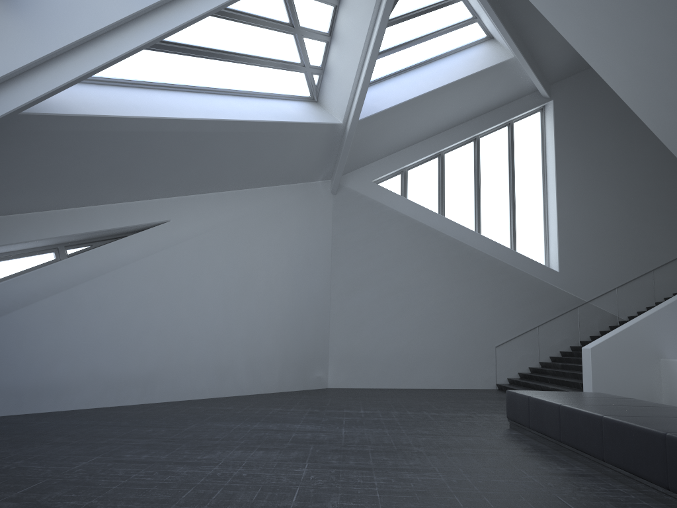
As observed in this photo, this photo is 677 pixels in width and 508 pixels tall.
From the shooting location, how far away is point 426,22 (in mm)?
15939

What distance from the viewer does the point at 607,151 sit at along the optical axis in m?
20.1

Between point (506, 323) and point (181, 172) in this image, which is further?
point (506, 323)

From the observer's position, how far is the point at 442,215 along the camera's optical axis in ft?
59.4

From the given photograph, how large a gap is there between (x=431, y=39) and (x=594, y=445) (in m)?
13.2

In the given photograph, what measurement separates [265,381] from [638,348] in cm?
820

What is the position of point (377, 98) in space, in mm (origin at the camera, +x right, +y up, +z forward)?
(1095, 4334, 16321)

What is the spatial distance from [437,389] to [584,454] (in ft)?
35.3

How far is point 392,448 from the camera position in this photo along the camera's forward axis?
6.98 metres

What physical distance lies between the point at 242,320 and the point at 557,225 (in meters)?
11.2

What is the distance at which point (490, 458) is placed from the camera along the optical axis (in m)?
6.46

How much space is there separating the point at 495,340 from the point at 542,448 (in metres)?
11.0

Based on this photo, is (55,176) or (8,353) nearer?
(8,353)

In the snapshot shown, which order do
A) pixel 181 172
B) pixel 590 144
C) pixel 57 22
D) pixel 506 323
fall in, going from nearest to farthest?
pixel 57 22, pixel 181 172, pixel 506 323, pixel 590 144

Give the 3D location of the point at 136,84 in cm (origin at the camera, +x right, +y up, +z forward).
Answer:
(-378, 316, 1096)

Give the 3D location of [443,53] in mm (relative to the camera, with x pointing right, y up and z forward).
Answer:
(3086, 5889, 17264)

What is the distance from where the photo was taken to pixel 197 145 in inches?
464

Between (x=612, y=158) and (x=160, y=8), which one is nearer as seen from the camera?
(x=160, y=8)

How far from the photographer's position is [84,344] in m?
10.2

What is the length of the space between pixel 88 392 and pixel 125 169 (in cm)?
402

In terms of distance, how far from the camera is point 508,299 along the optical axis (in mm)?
18299

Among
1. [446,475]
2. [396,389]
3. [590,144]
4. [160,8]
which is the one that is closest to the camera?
[446,475]

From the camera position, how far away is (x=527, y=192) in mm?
19742
